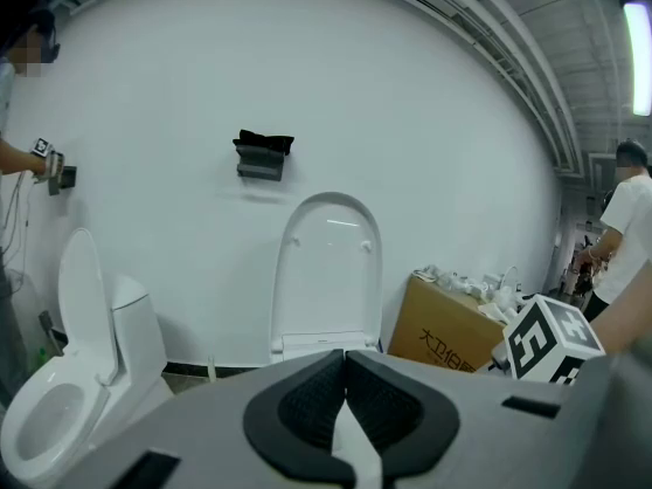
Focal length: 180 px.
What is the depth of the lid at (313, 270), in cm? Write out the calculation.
Physical size ≈ 37.4 cm
Opposite edges: (276, 270), (381, 270)
Size in the image = 381 - 276 = 105 px
Distance from the camera = focal length * physical size / size in the image = 180 * 37.4 / 105 = 64.1 cm
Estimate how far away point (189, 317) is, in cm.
65.3
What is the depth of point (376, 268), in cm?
65.3
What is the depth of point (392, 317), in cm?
105.6
